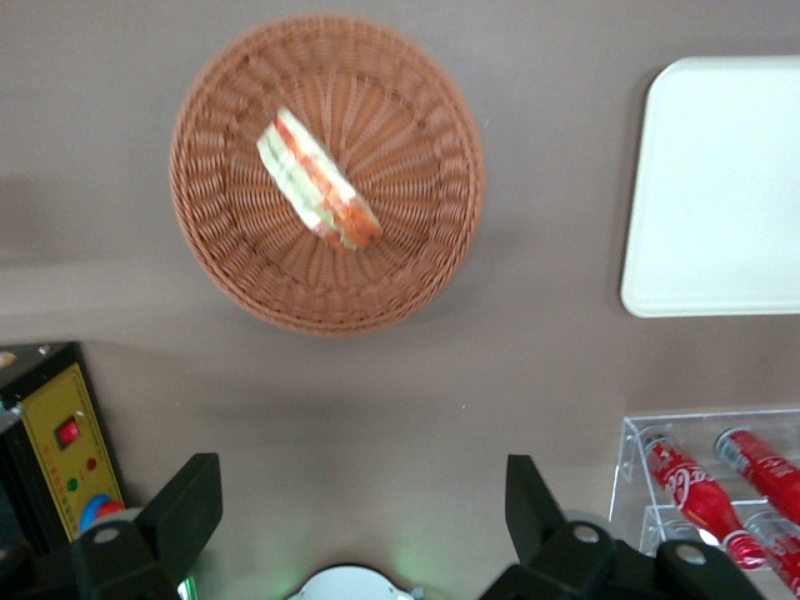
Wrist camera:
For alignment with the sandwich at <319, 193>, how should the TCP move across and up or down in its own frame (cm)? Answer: The gripper should go 5.6 cm left and 10.5 cm up.
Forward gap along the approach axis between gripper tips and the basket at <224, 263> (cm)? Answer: 33.2 cm or so.
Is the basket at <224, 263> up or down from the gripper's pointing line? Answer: In gripper coordinates, pointing straight at the basket at <224, 263> requires the gripper to move up.
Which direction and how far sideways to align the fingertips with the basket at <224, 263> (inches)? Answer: For the basket at <224, 263>: 6.5 in left.
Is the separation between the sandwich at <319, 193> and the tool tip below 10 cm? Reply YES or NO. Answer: NO.
